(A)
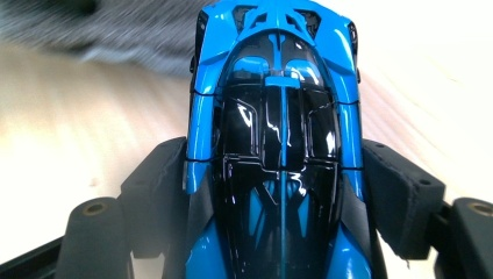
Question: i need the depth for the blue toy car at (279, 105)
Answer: 0.075 m

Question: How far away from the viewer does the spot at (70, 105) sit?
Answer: 0.194 m

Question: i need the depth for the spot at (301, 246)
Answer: 0.072 m

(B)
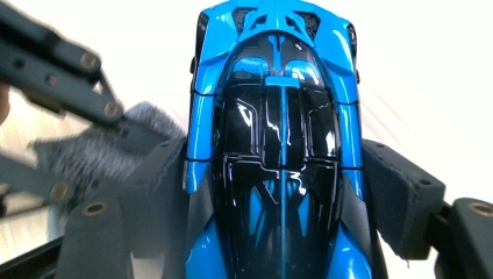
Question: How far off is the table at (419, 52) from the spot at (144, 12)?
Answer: 0.267 m

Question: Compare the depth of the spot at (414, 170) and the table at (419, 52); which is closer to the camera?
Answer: the spot at (414, 170)

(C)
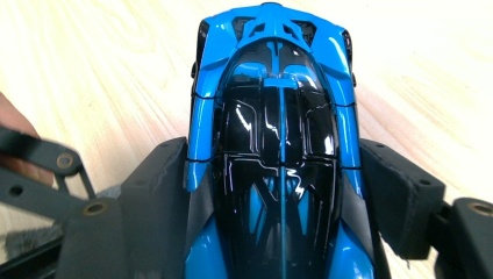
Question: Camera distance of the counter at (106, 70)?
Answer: 0.259 m

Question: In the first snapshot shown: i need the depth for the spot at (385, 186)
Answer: 0.072 m

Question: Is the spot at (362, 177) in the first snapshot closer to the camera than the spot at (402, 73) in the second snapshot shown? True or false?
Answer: true

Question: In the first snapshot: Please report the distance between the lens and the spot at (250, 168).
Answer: 0.074 m

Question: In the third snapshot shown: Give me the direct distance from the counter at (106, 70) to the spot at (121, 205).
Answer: 0.245 m

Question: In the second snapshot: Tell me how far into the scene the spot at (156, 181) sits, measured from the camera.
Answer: 0.064 m

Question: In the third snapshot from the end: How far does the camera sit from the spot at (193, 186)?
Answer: 0.076 m

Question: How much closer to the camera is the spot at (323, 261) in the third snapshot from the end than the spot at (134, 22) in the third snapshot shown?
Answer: 0.214 m

